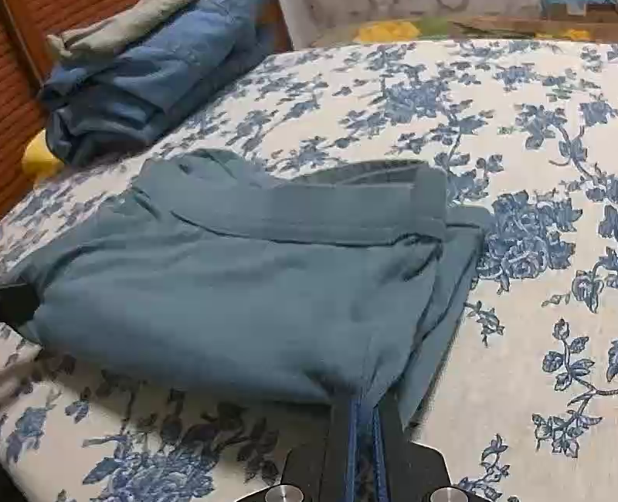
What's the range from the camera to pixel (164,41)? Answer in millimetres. 406mm.
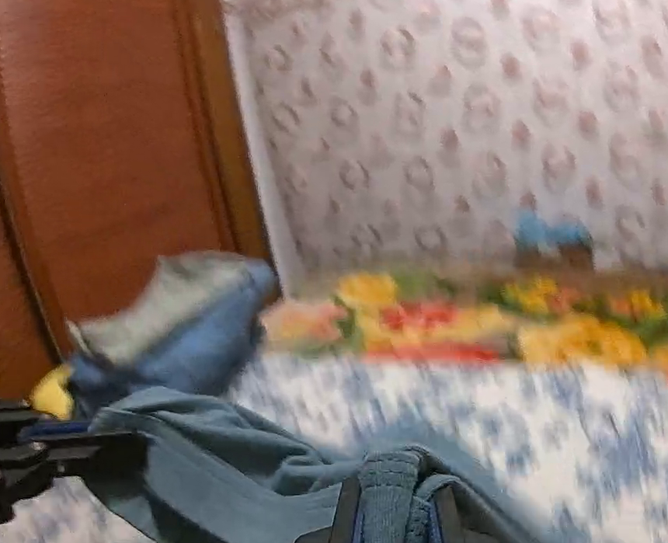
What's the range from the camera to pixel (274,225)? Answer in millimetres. 2599mm.
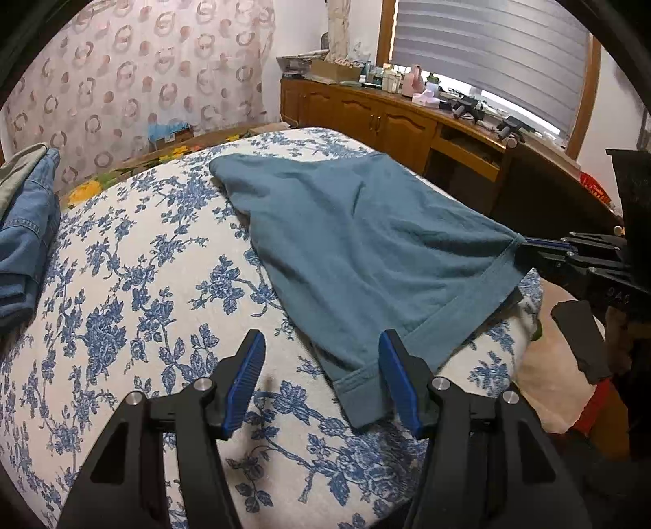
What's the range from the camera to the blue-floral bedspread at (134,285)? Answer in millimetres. 165mm.
